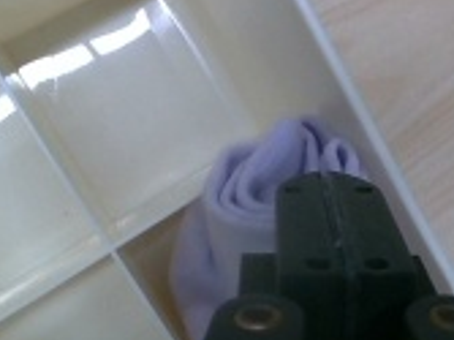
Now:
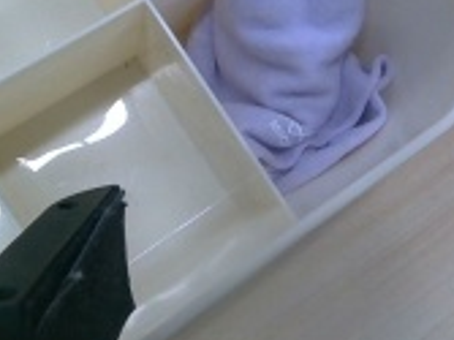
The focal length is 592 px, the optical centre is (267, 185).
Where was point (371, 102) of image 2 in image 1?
hidden
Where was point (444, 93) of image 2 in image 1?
out of view
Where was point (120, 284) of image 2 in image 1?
on the gripper
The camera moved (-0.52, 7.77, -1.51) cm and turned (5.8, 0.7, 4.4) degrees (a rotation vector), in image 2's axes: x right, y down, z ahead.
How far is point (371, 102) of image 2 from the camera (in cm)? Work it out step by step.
In image 1: hidden, so can't triangulate
Estimated depth ≈ 17.2 cm
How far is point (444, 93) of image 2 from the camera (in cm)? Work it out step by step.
In image 1: out of view, so can't triangulate
Estimated depth ≈ 14.7 cm
